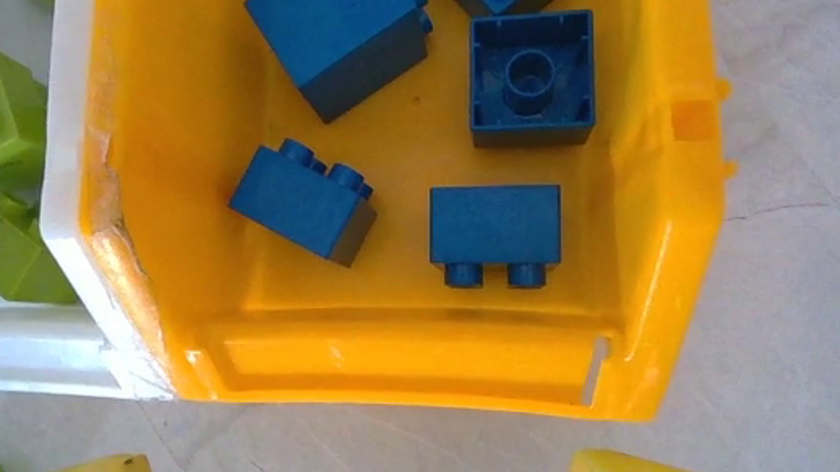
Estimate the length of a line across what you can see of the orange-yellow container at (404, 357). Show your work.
Physical size ≈ 12.9 cm
Opposite edges: (52, 137), (720, 137)
Apparent size = 720 - 52 = 668 px
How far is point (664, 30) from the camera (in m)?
0.110
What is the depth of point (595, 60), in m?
0.165
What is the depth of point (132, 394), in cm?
17.4
